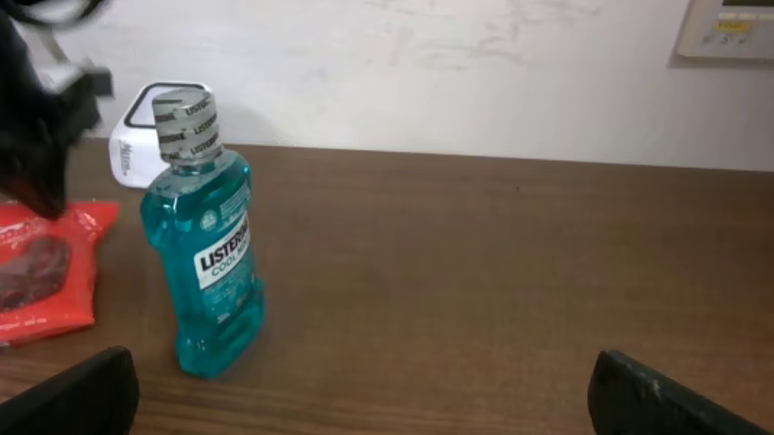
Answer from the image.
jaw tip to the packet near 22,299 distance: 12.6 in
